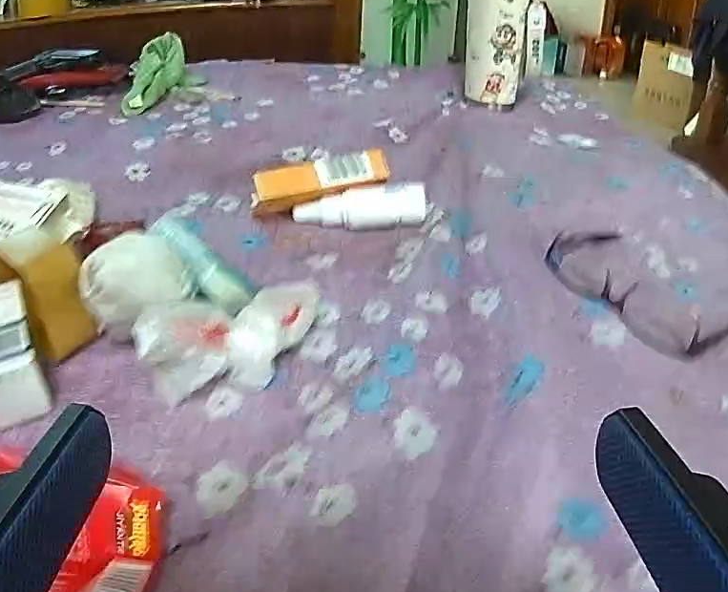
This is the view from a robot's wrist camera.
The purple flowered cloth at pixel [461, 584] is how far from the camera? (in centimeters) Just the number. -> 20.4
Please tell me the depth of the tall white cup at pixel [496, 34] as seen from the camera. (in centimeters) Just the number. -> 65.3
What's the distance to the red wrapper at pixel [117, 545] from the camera position? (in centimeters) Just the number. -> 19.9
Depth of the surface at [10, 123] from the viewer? (in centimeters) Just the number. -> 61.4
Give me the direct distance from the red wrapper at pixel [117, 545] to the white bottle at pixel [376, 206]. (in centimeters) Just the number. -> 30.4
The surface at [703, 315] further away than the tan box at pixel [51, 287]? Reply YES or NO. -> YES.
